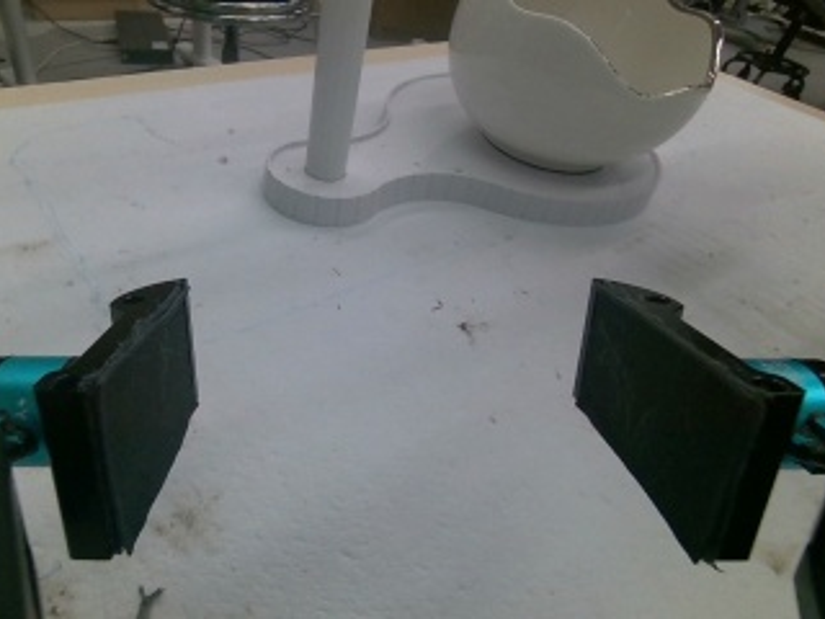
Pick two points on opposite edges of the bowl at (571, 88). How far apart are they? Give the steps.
True size ≈ 12.4 cm
Edge pixels: (455, 86), (712, 86)
Size in pixels = 712 − 455 = 257 px
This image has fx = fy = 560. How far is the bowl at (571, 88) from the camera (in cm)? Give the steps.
Depth = focal length × true size ÷ size in pixels = 560 × 12.4 ÷ 257 = 27.0 cm
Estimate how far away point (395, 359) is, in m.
0.21
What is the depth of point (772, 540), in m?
0.17
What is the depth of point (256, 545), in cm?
14.8
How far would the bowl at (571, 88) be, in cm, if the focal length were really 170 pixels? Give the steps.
Depth = focal length × true size ÷ size in pixels = 170 × 12.4 ÷ 257 = 8.2 cm
